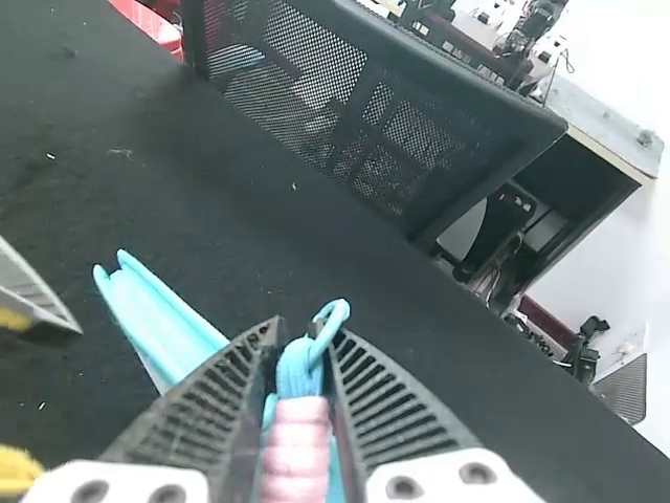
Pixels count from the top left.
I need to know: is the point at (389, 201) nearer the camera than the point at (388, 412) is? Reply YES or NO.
NO.
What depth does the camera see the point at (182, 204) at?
Somewhere near 17.4 inches.
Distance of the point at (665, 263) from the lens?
54.7 inches from the camera.
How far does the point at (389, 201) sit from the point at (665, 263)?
Best guess: 47.2 inches.
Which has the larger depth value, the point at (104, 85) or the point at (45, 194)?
The point at (104, 85), I'd say.
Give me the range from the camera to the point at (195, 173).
The depth is 18.8 inches.
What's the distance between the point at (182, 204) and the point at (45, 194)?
It's about 4.3 inches.
